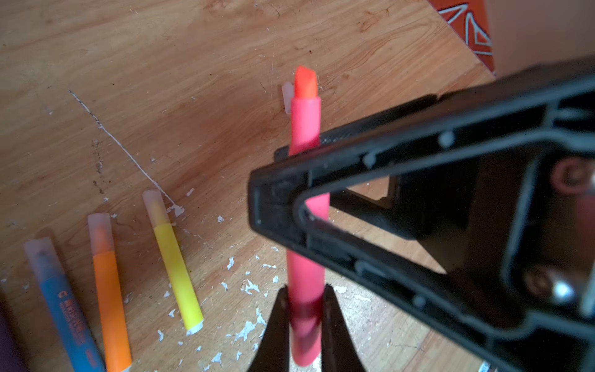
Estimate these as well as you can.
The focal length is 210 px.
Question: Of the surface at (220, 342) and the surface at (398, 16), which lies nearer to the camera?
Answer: the surface at (220, 342)

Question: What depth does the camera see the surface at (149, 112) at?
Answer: 24 cm

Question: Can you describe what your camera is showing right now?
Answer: My black gripper is holding a pink-red pen-like object above a wooden surface, where blue, orange and yellow ones lie to the left among scattered pale flecks.

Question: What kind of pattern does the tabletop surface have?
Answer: It has a brown wood-grain pattern, with some pale marks and specks on it.

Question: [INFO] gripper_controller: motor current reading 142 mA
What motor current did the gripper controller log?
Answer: 142 mA

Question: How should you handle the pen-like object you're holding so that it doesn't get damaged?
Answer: Keep a gentle but steady grip around its barrel, and avoid pressing on its tip.

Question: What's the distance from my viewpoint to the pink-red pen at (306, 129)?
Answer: 7 cm

